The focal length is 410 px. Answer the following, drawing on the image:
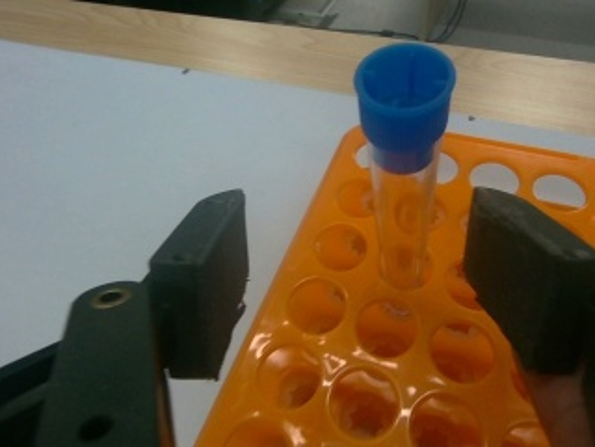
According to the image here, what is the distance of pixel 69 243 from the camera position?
0.223 metres

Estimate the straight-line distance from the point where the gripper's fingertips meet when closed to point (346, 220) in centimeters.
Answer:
3.4

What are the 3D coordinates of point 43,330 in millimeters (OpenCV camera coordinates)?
(-117, 49, 195)

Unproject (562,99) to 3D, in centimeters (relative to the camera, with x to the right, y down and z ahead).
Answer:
(17.6, -8.2, 25.4)

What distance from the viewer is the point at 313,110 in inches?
10.04

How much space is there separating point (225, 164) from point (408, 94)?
0.182 m

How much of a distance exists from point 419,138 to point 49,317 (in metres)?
0.199

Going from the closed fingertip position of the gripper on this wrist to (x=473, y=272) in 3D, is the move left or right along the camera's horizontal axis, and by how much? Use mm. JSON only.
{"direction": "right", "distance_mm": 24}

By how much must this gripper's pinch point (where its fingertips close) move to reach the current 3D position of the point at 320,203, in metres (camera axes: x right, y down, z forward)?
(-0.009, -0.014, 0.040)

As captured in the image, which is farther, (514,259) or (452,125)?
(452,125)

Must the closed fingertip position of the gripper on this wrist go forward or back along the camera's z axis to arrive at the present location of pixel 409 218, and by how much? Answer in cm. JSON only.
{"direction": "back", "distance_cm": 1.8}

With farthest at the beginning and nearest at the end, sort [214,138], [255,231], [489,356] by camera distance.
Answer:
[214,138]
[255,231]
[489,356]

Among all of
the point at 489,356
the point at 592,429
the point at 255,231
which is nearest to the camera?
the point at 592,429

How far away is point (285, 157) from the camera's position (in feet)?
0.773

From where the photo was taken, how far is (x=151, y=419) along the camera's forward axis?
4.9 cm

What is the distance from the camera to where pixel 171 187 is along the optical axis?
0.773ft

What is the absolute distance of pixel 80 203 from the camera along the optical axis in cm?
23.9

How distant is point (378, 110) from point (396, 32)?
164.0 cm

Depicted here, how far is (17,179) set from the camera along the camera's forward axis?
0.258 m

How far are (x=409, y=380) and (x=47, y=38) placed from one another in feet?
1.468

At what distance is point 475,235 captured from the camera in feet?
0.298

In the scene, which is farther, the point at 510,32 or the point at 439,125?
the point at 510,32

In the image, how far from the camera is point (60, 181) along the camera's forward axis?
25.2cm

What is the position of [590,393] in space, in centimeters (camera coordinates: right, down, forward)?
(5.0, 2.9, 6.4)

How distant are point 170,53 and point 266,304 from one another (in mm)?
297

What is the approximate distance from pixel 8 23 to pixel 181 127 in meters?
0.299

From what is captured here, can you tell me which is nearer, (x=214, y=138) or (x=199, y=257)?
(x=199, y=257)
